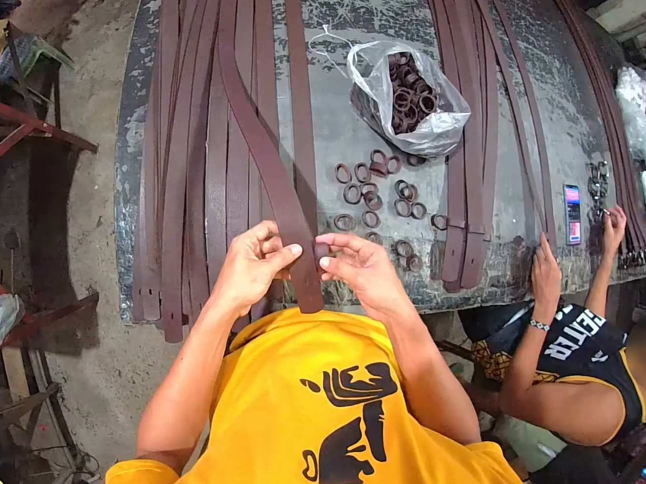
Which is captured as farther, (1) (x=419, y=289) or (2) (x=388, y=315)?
(1) (x=419, y=289)

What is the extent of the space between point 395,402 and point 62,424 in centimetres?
185.4

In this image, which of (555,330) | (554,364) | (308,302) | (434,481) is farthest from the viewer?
(555,330)

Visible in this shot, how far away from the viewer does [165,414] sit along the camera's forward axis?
10.77 inches

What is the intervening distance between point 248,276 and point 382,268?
0.503ft

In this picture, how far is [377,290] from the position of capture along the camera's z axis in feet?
1.124

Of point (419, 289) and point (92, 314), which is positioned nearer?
point (419, 289)

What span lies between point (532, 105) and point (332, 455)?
2.737 ft

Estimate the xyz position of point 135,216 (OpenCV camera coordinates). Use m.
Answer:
(-0.332, -0.051, 0.475)

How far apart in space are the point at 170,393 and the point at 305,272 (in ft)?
0.721

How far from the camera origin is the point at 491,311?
0.693m

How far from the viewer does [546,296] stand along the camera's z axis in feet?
1.673

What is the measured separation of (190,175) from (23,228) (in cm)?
143.7

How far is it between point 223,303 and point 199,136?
31.8cm

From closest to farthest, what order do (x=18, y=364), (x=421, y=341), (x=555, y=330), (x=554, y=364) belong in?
(x=421, y=341) → (x=554, y=364) → (x=555, y=330) → (x=18, y=364)

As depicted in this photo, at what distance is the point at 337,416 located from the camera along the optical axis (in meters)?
0.247

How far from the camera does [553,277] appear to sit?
20.07 inches

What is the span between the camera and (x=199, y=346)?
29.8 centimetres

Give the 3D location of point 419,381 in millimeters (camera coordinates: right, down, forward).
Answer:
(122, 167, 335)

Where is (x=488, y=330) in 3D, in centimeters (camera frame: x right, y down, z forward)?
(43.8, 21.8, 69.3)

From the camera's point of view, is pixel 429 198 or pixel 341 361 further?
pixel 429 198

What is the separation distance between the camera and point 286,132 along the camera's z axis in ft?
1.696

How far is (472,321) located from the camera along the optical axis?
750 mm
